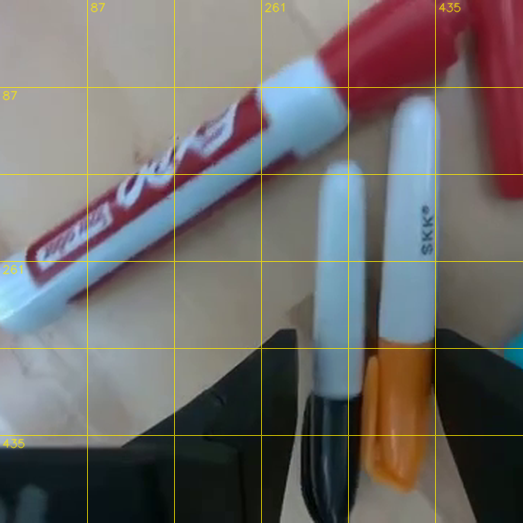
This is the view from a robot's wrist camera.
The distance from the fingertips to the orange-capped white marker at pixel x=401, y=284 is twenty millimetres.
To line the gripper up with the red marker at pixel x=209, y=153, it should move thirty-two millimetres to the left and forty-four millimetres up.
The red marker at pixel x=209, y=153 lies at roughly ninety-two millimetres from the camera.
